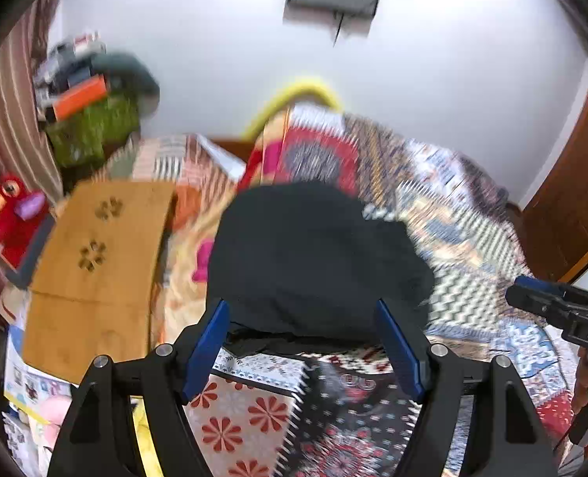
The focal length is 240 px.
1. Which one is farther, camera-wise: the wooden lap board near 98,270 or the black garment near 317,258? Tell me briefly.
I'd go with the wooden lap board.
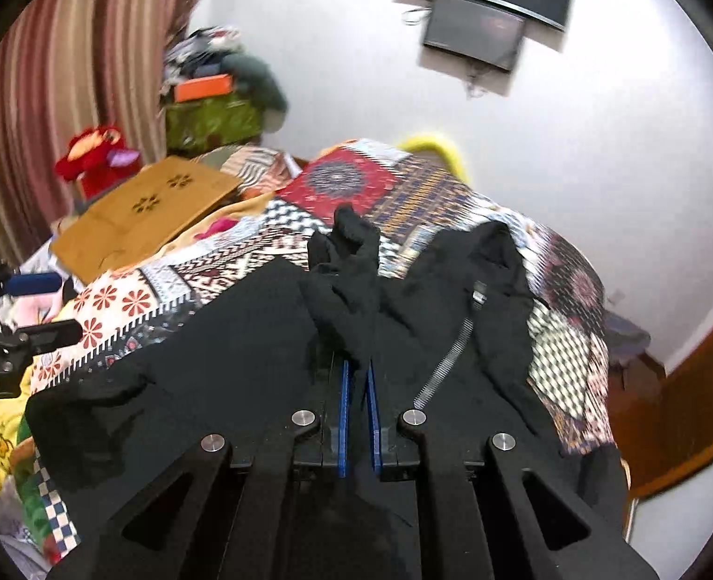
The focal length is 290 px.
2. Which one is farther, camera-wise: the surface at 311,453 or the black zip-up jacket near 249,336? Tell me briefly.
I'd go with the black zip-up jacket near 249,336.
